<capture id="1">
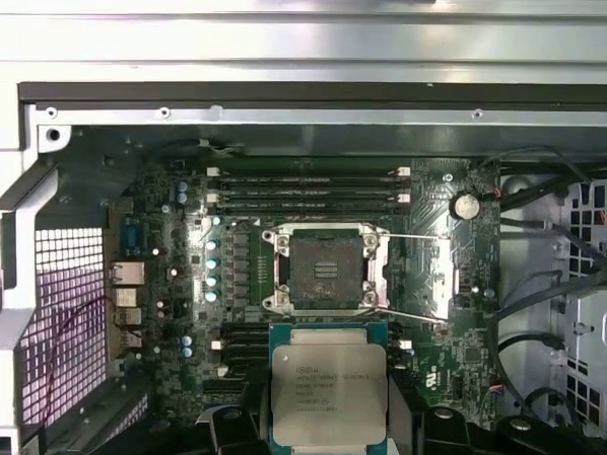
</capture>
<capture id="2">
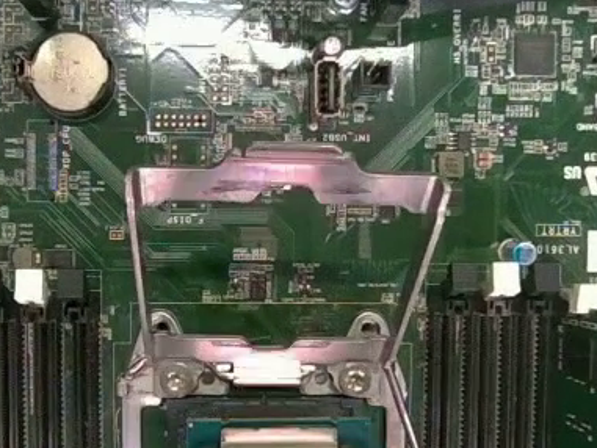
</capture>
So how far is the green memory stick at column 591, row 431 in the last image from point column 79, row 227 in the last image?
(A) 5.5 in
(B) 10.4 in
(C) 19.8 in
(A)
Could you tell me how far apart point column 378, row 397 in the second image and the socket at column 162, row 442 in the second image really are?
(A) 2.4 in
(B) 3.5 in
(A)
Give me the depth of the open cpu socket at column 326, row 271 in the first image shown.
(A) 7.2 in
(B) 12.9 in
(B)
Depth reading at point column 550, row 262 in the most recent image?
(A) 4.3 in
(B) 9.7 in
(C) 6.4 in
(C)
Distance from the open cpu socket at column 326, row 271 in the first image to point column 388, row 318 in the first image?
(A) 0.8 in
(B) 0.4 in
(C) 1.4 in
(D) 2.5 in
(D)
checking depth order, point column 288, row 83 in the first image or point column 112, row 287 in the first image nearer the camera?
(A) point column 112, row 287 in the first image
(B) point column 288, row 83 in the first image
(B)
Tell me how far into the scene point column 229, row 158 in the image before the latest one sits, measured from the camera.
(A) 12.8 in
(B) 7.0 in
(A)
